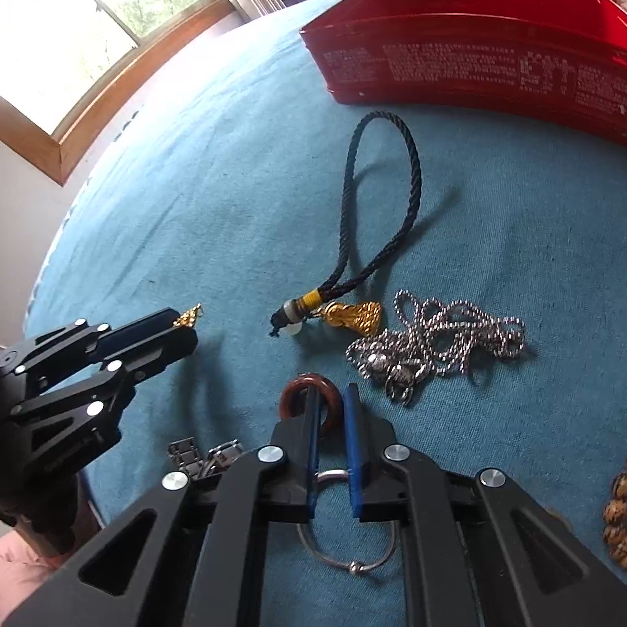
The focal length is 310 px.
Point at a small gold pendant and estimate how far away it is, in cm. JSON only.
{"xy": [363, 317], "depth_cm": 12.7}
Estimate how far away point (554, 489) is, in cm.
8.1
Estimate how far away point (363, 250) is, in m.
0.146
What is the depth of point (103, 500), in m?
0.165
